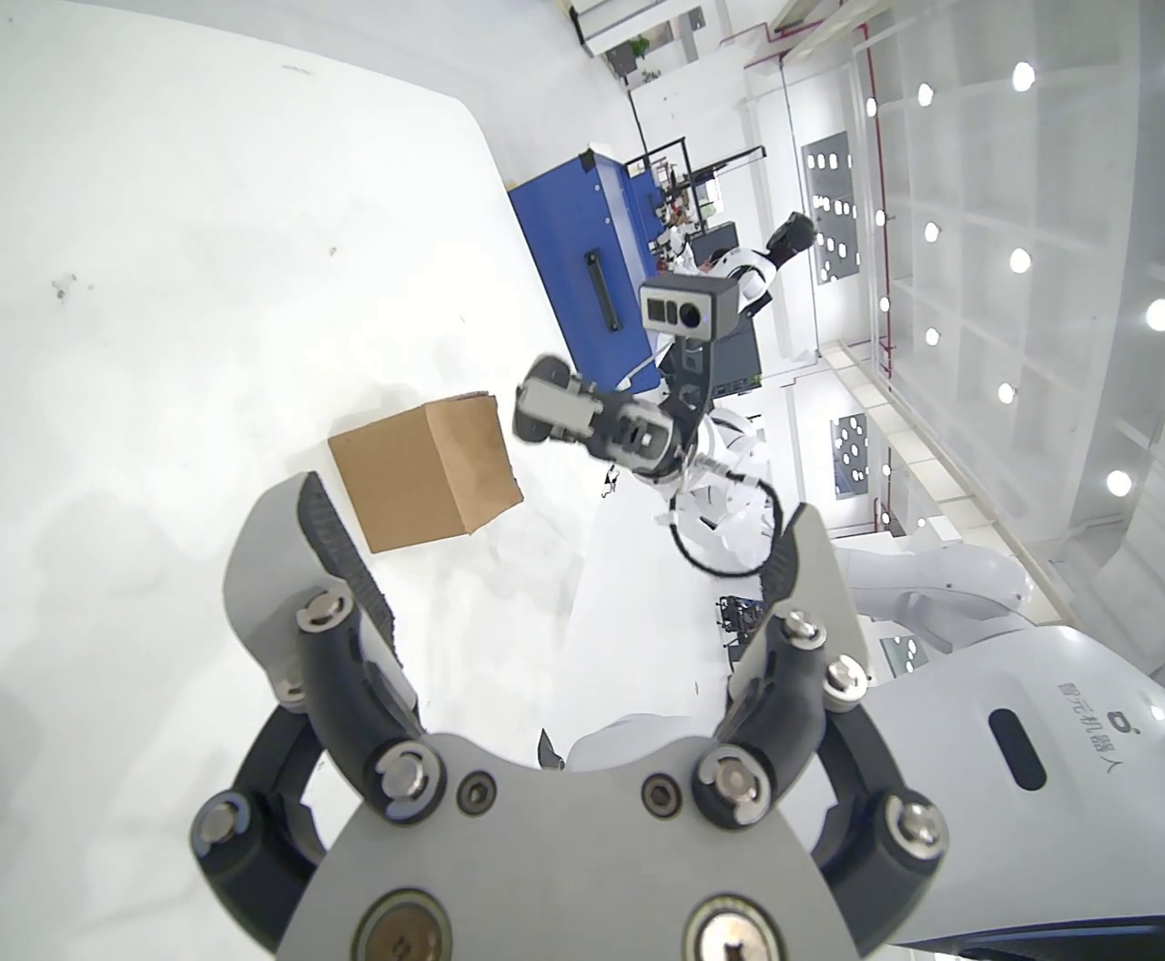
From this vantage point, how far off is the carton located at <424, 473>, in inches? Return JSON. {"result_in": 10.2}
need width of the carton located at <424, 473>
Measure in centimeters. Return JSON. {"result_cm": 10.7}
